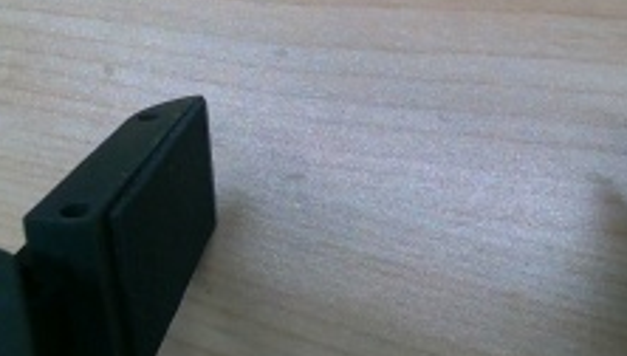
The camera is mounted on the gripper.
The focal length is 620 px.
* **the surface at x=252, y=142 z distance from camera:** 11 centimetres
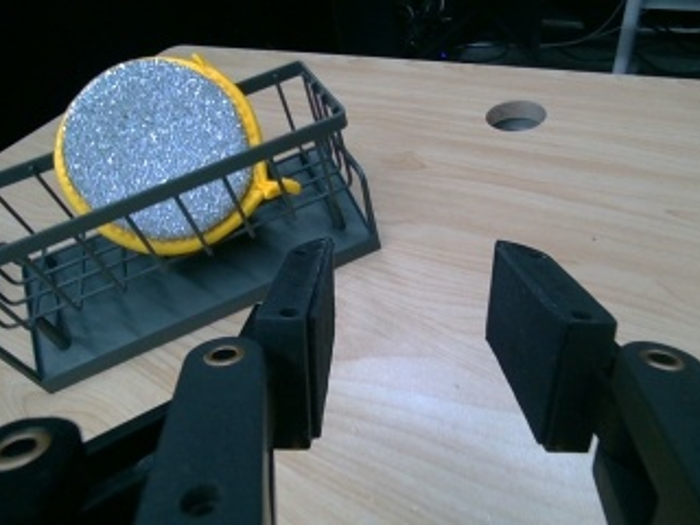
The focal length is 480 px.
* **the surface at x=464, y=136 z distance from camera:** 40 centimetres
